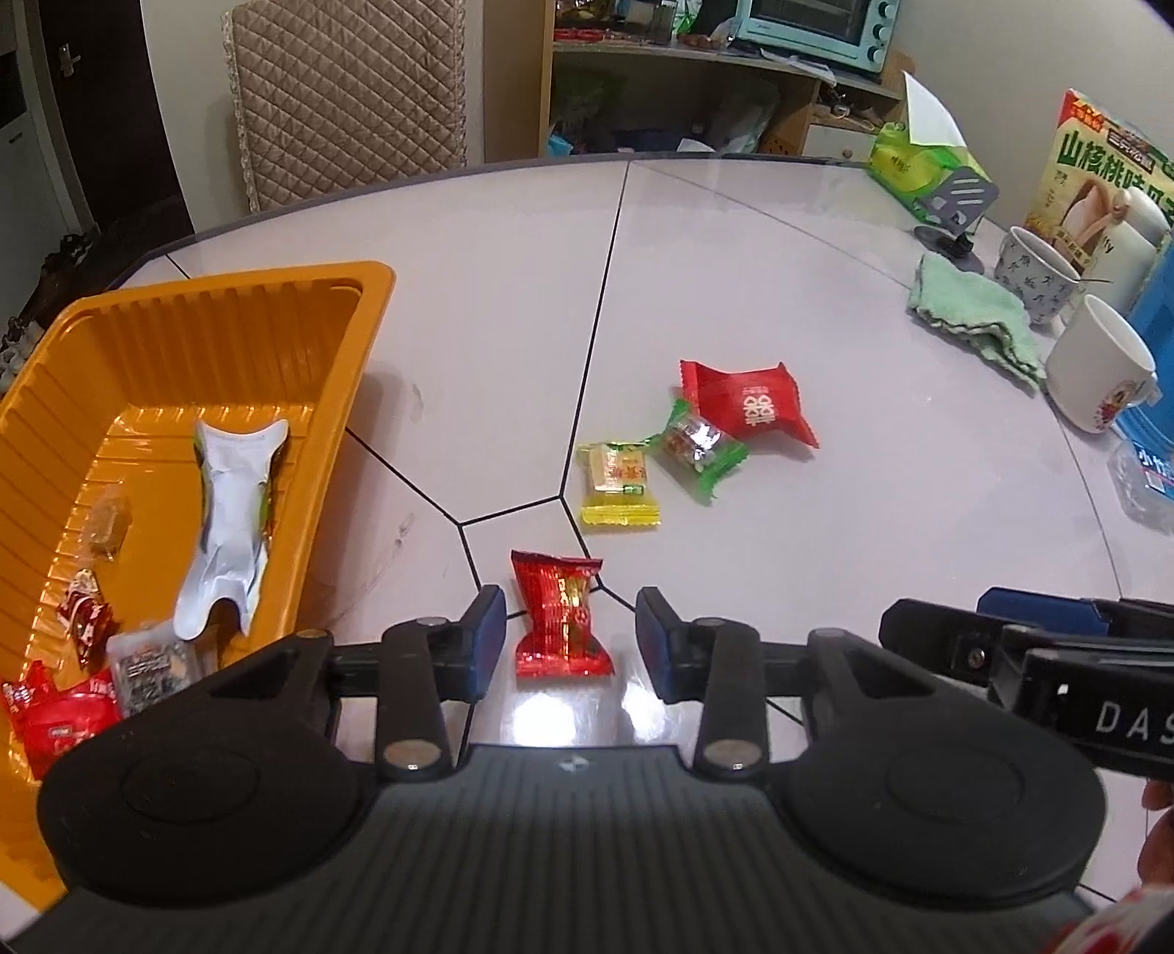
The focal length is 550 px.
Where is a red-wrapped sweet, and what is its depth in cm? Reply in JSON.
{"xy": [560, 647], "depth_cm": 18.0}
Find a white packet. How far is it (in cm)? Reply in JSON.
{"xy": [230, 558], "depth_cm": 17.4}
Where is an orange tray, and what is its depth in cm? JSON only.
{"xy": [111, 392], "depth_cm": 23.0}
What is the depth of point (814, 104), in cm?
89.5
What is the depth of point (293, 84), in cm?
69.8
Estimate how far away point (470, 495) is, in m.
0.233
